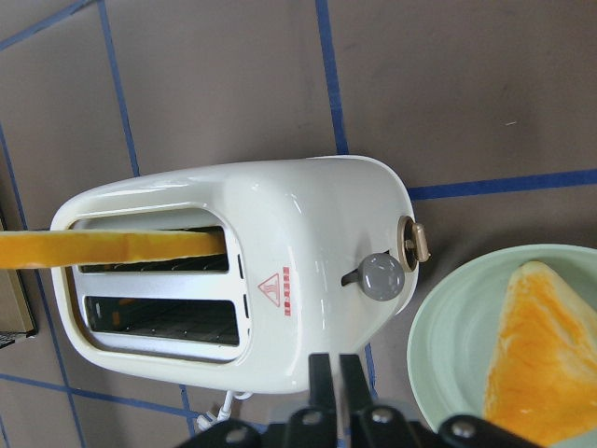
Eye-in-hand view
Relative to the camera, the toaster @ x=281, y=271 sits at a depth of 21.0 centimetres.
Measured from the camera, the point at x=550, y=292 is 27.9 centimetres away.
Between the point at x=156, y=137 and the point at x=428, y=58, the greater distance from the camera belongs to the point at x=156, y=137.
